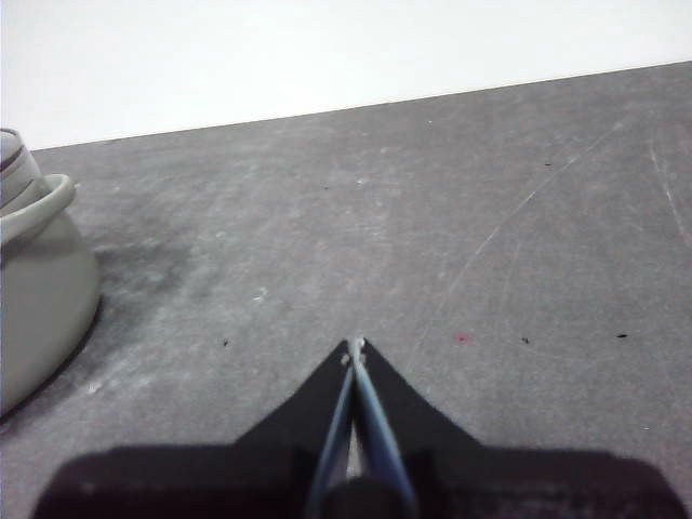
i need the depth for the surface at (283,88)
75.2cm
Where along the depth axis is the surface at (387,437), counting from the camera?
8.2cm
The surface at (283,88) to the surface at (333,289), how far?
49.0cm
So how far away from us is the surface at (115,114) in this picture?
81.3cm
